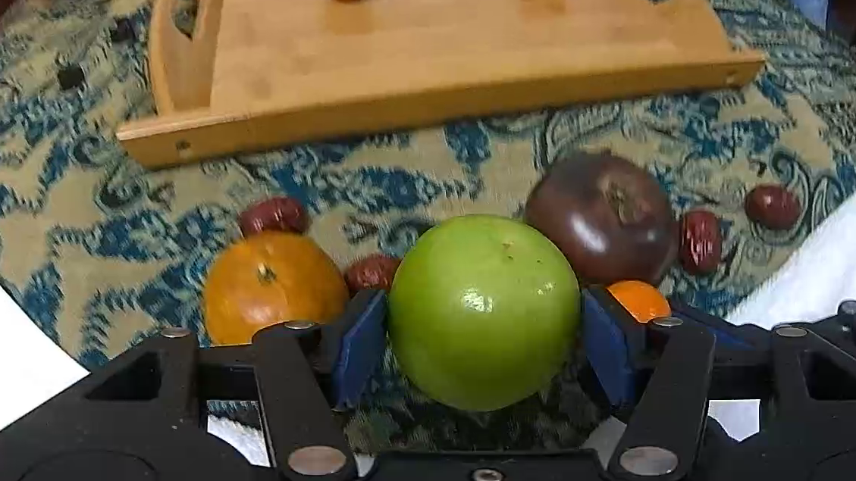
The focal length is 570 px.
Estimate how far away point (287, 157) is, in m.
0.267
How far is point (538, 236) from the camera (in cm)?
15.2
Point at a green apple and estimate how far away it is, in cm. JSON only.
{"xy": [482, 299], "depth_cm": 13.3}
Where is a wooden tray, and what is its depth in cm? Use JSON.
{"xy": [449, 36], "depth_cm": 35.5}
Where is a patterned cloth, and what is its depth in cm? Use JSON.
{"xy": [15, 176], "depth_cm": 23.7}
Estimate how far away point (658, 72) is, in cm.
32.2
